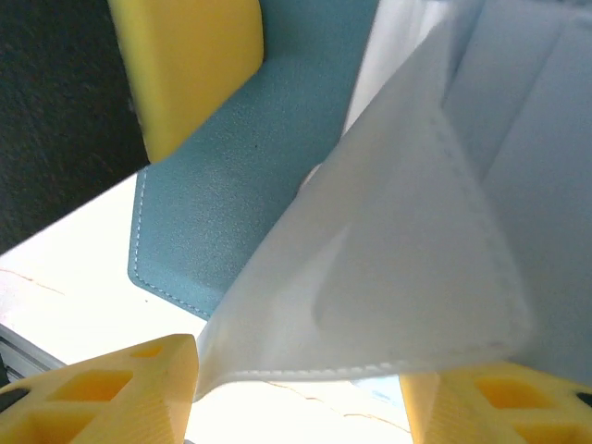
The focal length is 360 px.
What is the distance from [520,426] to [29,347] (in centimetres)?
26.5

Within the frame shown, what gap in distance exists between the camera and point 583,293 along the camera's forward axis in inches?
2.94

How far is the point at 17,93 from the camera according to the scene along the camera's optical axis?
4.7cm

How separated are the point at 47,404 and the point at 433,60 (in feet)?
0.31

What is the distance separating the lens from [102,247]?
0.485 feet

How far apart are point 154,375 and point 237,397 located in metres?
0.09

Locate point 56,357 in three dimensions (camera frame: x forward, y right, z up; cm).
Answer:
(21.2, -14.0, -8.0)

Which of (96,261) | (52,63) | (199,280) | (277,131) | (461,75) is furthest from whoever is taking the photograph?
(96,261)

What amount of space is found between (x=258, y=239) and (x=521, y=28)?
79 millimetres

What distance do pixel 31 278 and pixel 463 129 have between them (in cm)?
21.0

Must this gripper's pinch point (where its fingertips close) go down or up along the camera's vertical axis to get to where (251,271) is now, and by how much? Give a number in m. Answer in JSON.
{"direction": "up", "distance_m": 0.019}

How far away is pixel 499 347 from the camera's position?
0.08 m

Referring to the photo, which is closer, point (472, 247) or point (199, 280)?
point (472, 247)

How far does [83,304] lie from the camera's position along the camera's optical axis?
17.3 cm

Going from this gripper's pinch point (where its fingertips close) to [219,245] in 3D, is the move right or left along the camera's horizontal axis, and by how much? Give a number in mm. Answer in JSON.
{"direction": "left", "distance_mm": 25}

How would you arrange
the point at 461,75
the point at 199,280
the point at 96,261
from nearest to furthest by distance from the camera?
the point at 461,75 < the point at 199,280 < the point at 96,261

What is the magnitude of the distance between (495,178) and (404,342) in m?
0.04

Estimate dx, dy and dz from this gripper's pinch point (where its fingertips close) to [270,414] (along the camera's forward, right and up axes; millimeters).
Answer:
(48, -11, -42)

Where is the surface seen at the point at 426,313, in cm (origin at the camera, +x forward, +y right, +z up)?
(8.6, 3.1, -2.2)

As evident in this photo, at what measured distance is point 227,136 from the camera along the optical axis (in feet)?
0.33

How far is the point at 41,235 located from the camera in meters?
0.17

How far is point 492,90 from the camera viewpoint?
69 mm

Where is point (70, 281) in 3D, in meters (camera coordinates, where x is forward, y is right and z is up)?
(0.170, -0.106, -0.028)

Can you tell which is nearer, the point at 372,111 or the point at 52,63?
the point at 52,63

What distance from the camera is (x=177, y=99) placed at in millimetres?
60

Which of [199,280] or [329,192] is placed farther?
[199,280]

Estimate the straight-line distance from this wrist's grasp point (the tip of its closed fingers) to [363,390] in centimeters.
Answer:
3.6
